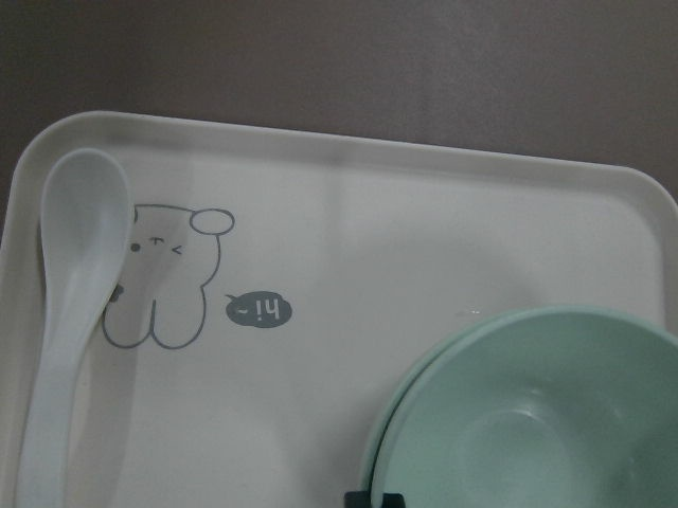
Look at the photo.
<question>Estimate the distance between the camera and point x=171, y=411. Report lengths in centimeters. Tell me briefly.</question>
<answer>Approximately 20.6 cm.</answer>
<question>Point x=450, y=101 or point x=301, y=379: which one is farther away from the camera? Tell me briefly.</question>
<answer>Probably point x=450, y=101.</answer>
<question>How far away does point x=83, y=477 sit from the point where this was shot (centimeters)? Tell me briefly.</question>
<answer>Approximately 19.8 cm.</answer>
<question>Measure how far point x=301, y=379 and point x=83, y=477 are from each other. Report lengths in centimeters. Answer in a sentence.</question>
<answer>I'd say 9.5 cm.</answer>
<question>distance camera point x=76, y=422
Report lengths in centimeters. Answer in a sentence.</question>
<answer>Point x=76, y=422 sits about 20.0 cm away.</answer>
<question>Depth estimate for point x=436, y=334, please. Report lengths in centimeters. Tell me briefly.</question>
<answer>Somewhere near 22.7 cm.</answer>
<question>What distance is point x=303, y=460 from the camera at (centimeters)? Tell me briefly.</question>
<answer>21.0 cm or so.</answer>
